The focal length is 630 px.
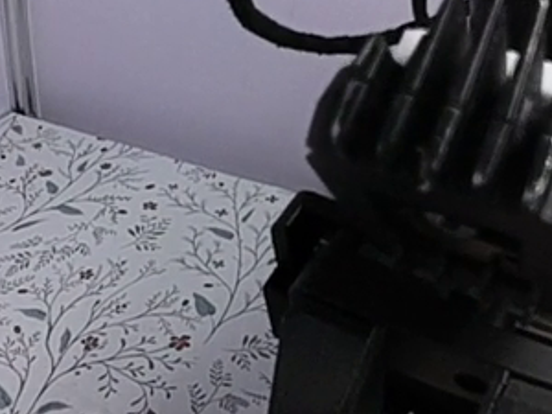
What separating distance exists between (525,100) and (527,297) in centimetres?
7.4

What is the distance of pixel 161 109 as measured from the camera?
0.814 m

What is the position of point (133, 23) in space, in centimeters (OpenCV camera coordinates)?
(-18.5, -23.2, 76.5)

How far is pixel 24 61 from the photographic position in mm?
863

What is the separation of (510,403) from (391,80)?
76mm

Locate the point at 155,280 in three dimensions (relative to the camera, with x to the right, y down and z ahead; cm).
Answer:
(-11.2, 6.9, 57.7)

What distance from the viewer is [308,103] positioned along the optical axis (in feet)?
2.375

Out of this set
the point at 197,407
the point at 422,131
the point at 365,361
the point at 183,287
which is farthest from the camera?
the point at 183,287

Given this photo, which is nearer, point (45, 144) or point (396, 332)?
point (396, 332)

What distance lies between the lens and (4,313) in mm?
524

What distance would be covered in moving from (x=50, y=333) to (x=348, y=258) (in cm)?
43.7

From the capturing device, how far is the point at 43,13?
81.9cm

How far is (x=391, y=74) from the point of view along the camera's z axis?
67mm

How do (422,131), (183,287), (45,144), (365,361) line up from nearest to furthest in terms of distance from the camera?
(422,131), (365,361), (183,287), (45,144)

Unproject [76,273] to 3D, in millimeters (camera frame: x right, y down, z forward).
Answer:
(-190, 65, 579)

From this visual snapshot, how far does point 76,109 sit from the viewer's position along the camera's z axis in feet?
2.883

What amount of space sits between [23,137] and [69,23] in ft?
0.553

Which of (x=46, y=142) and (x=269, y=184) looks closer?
(x=269, y=184)

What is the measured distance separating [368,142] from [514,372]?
73mm

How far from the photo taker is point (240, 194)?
71.0 centimetres

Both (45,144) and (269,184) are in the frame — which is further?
(45,144)

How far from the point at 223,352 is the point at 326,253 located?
1.267ft

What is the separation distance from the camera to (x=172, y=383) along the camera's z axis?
18.76 inches
